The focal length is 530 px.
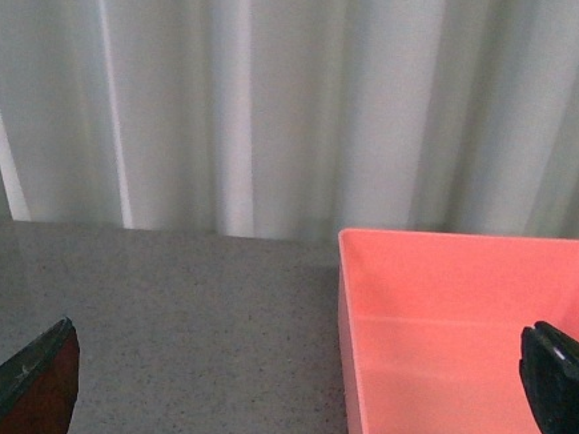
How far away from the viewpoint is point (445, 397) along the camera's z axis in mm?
475

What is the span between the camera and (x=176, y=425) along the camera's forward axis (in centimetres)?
43.3

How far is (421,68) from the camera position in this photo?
58.7 cm

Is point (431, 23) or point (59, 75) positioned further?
point (59, 75)

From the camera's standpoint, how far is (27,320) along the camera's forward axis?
538 mm

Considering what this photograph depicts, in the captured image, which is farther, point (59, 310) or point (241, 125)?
point (241, 125)

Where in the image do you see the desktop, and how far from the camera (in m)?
(155, 345), 0.515 m

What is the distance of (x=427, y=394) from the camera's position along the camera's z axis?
1.567 ft

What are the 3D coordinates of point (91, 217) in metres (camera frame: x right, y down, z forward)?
(-0.286, 0.001, 0.744)

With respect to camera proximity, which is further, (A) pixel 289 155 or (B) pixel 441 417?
(A) pixel 289 155

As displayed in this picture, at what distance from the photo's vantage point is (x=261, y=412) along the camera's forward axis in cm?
45.0

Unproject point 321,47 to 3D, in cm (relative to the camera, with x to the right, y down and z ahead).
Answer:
(3.5, -19.1, 59.9)

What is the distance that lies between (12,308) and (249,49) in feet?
1.253

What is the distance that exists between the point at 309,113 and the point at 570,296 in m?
0.338

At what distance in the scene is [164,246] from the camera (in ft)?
2.201

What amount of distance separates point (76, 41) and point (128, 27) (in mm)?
87

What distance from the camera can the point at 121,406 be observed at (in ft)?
1.463

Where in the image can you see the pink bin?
[461, 370]

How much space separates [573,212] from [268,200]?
0.397 m
